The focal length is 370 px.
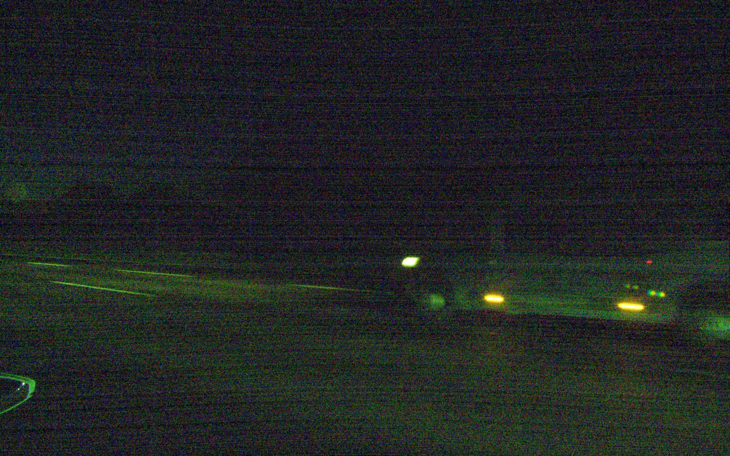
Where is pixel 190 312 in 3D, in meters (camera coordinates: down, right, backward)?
(1.54, -3.64, -7.74)

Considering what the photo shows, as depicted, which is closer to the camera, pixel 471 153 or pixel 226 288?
pixel 226 288

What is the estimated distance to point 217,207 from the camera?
2399cm

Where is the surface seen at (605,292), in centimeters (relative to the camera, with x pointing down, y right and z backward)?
(82, 359, -558)

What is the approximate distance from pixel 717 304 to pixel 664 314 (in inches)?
22.3

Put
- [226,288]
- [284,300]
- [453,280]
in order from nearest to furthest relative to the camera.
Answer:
[453,280] → [284,300] → [226,288]

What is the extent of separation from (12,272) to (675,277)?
23396 mm

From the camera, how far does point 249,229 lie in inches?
967

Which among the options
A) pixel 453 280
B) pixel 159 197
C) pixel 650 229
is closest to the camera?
pixel 650 229

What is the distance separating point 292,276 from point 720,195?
13254 millimetres

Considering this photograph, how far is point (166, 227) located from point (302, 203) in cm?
2303

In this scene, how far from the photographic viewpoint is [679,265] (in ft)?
16.7

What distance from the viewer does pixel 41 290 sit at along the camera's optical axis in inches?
431

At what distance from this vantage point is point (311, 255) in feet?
61.9

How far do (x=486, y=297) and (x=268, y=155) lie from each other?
17.8 meters

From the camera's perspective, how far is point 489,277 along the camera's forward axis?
21.1ft

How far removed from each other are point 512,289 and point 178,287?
33.7ft

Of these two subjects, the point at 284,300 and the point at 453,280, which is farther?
the point at 284,300

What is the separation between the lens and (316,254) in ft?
61.6

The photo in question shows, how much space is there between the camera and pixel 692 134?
43.6ft

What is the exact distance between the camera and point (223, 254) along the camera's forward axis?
892 inches

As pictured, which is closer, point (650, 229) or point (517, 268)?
point (650, 229)

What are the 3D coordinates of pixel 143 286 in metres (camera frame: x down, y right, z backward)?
(1.61, -7.17, -12.07)
